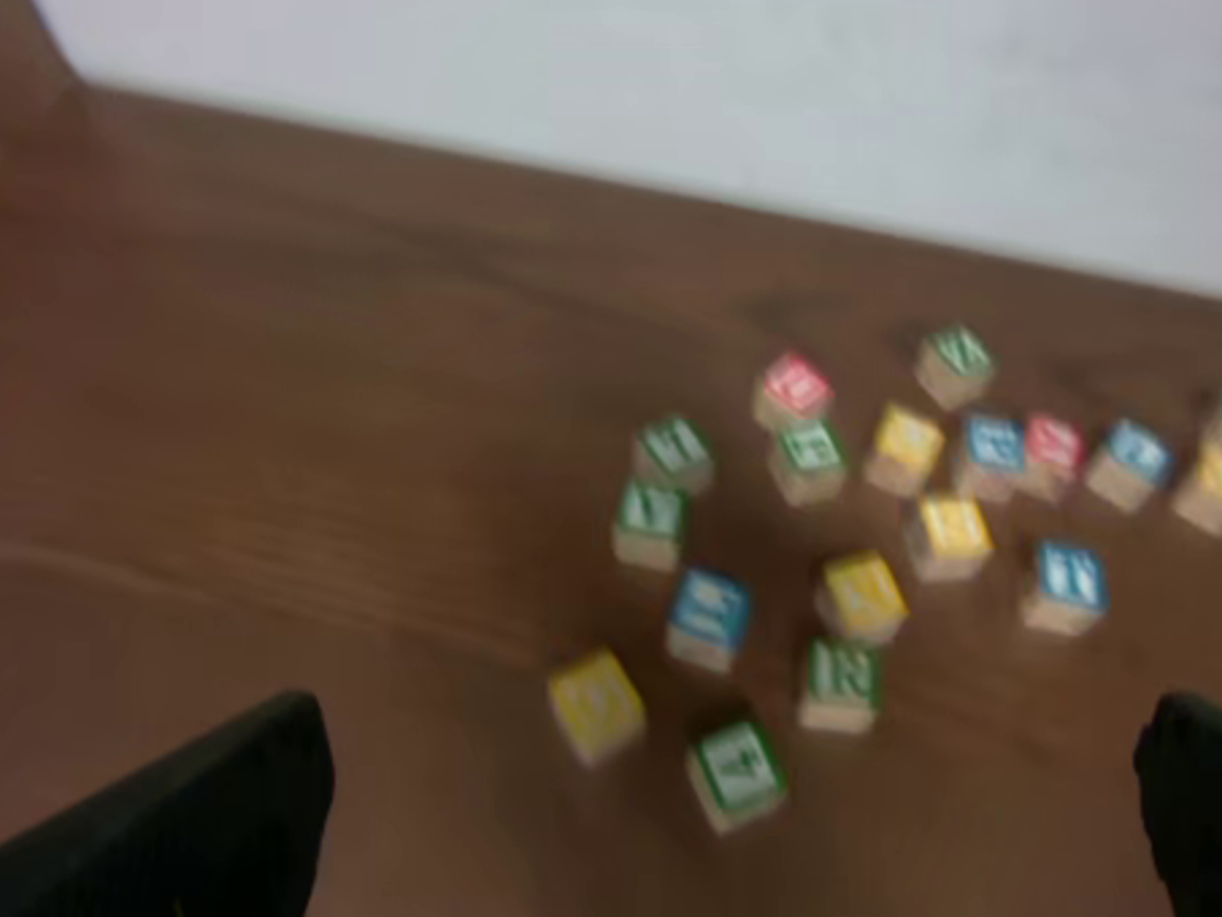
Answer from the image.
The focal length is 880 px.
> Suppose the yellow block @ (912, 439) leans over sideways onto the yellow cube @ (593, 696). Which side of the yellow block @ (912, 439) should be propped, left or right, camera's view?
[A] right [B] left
[B] left
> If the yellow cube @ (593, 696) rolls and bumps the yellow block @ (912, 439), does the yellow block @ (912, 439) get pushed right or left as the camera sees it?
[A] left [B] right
[B] right
